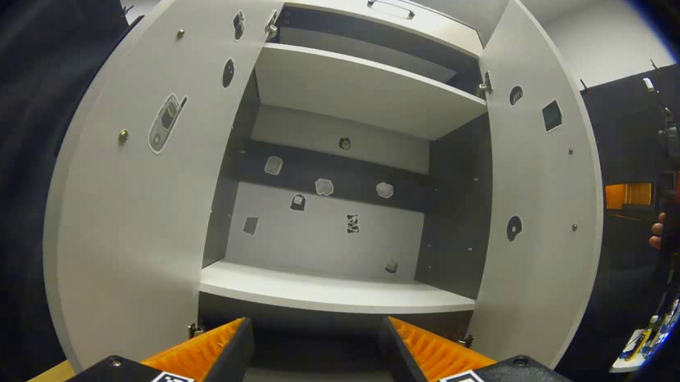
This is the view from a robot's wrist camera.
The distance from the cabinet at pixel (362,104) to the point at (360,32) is 21 centimetres.
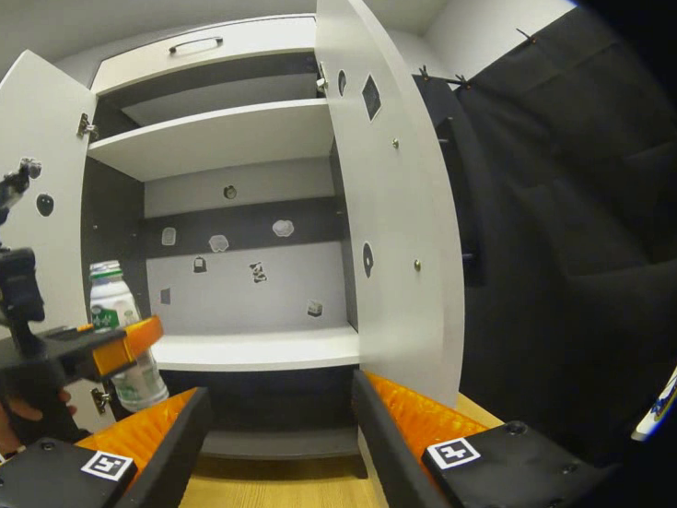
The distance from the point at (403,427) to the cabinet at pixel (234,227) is 67 centimetres.
